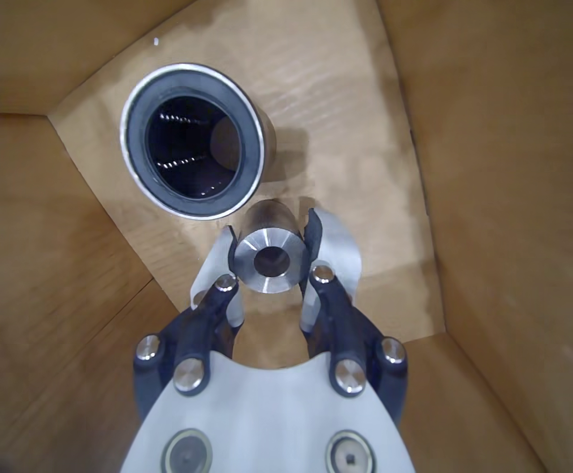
Prompt: Camera-frame coordinates of the metal bushing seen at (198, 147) (x right, y forward, z up), in centimeters?
Response: (-4.3, 11.3, 4.3)

Prompt: Using a camera-centered coordinate system with x right, y forward, z up, where is the grey metal cylinder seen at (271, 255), in centimeters?
Response: (-0.4, 10.3, -1.4)

